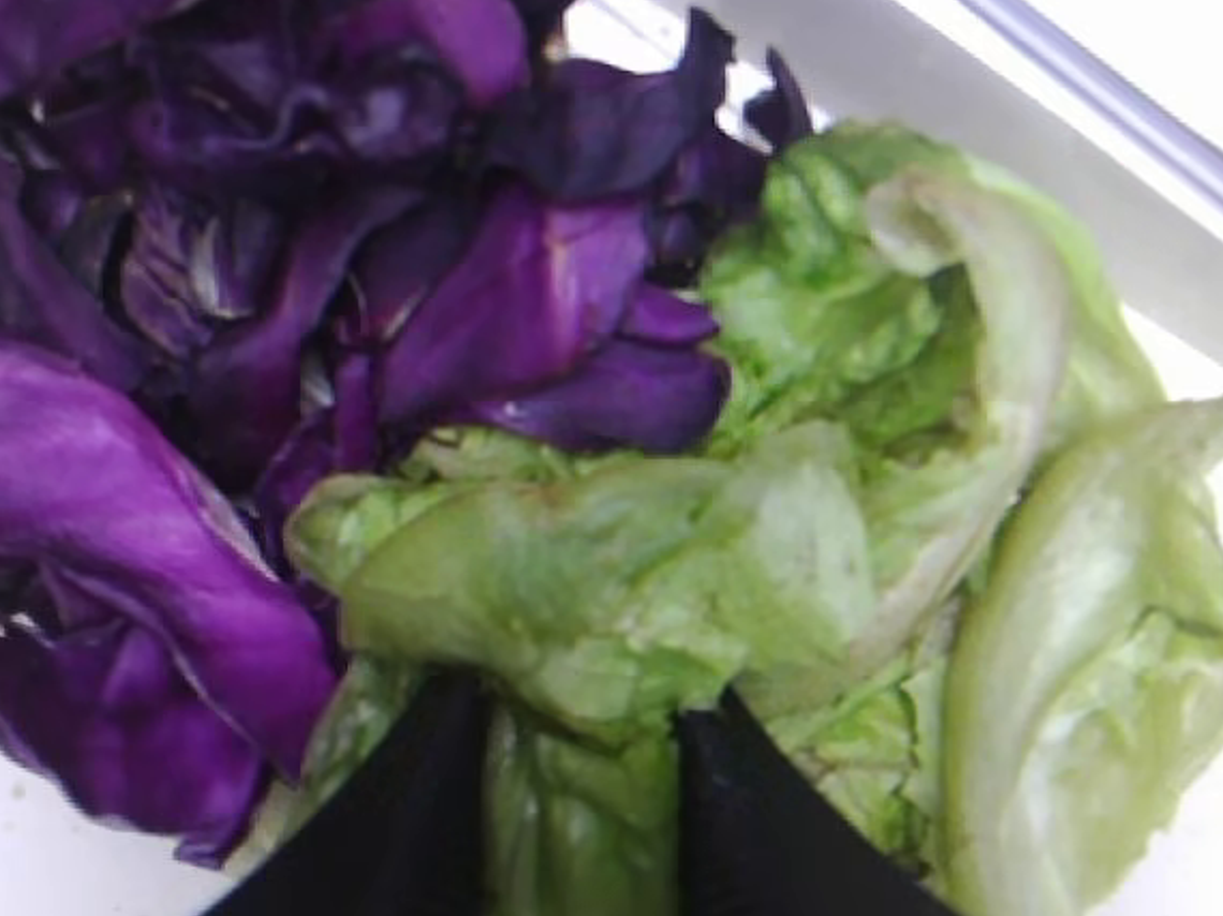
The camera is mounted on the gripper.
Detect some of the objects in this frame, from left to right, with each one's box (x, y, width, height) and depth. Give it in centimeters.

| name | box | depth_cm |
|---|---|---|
| purple cabbage leaf | [191, 184, 227, 299] | 13.0 |
| purple cabbage leaf | [380, 187, 268, 238] | 12.0 |
| purple cabbage leaf | [472, 339, 258, 116] | 12.4 |
| purple cabbage leaf | [489, 9, 245, 193] | 12.0 |
| purple cabbage leaf | [745, 47, 70, 103] | 12.7 |

